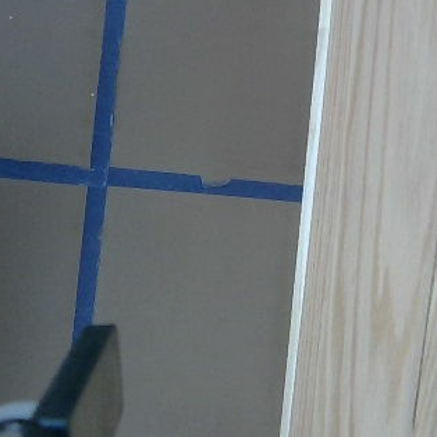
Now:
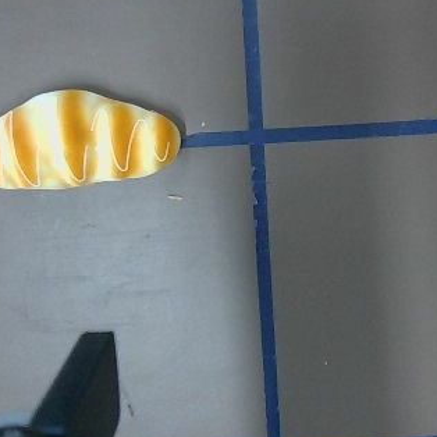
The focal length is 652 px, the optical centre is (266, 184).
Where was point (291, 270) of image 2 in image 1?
out of view
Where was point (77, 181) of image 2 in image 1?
out of view
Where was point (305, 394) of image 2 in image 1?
out of view
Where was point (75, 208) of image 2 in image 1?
out of view
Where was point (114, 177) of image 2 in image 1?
out of view
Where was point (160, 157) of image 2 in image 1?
out of view
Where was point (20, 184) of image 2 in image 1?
out of view
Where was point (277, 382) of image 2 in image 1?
out of view
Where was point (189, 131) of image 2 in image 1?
out of view
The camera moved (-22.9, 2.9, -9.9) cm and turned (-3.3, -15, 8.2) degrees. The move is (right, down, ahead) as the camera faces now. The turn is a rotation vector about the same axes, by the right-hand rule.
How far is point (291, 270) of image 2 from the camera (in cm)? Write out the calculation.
Match in image 1: out of view, so can't triangulate
Depth: about 45.4 cm
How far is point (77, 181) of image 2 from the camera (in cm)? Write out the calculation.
Match in image 1: out of view, so can't triangulate
Depth: about 40.5 cm
